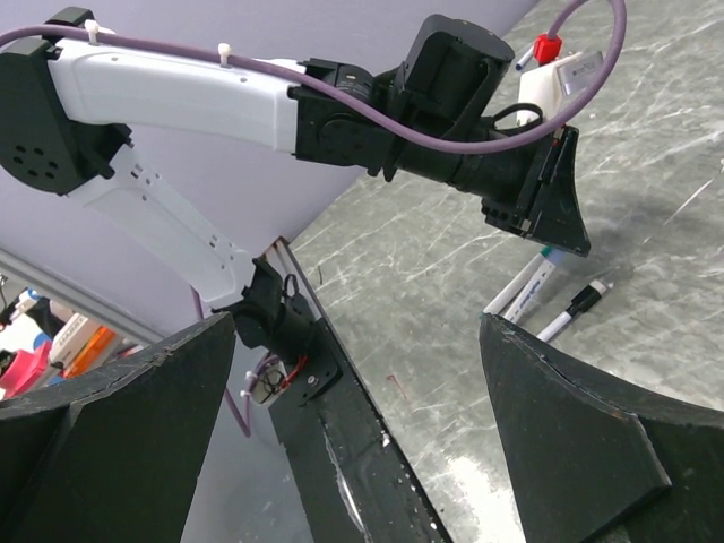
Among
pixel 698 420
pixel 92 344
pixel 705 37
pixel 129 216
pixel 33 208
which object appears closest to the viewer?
pixel 698 420

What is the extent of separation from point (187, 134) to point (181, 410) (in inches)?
27.64

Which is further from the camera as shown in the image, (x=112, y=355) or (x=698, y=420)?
(x=112, y=355)

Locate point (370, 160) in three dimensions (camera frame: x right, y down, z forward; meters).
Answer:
(0.000, -0.086, 0.350)

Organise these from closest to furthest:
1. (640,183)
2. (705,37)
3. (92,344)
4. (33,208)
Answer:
1. (640,183)
2. (705,37)
3. (33,208)
4. (92,344)

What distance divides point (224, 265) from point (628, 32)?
627 millimetres

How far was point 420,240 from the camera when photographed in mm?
613

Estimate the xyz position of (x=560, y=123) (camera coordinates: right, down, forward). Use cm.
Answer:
(13.8, -10.6, 32.2)

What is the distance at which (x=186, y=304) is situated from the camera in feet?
2.731

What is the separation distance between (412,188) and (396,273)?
0.165 metres

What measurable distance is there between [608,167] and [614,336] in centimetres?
21.0

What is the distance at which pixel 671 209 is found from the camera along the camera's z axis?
0.416 m

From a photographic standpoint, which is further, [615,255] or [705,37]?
[705,37]

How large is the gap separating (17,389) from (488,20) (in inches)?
57.74

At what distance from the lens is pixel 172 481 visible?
105 millimetres

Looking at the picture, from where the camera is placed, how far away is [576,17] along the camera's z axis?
701 millimetres

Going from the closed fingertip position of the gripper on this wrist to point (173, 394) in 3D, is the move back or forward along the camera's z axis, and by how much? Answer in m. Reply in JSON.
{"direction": "back", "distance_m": 0.045}

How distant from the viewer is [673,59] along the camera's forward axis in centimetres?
52.4

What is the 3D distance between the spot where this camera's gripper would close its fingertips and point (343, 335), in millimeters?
450

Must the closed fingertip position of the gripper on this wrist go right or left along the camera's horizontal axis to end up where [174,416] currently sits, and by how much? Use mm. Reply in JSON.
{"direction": "left", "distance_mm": 41}

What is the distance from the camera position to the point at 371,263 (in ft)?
2.131

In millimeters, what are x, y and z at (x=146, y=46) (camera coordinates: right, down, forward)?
(-168, -167, 330)

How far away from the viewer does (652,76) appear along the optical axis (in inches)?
20.84

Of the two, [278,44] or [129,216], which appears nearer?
[129,216]

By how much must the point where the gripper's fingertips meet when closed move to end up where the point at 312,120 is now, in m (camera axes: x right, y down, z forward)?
(-0.038, -0.129, 0.182)

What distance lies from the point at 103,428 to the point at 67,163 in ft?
1.183

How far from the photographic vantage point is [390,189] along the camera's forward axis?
73.2 centimetres
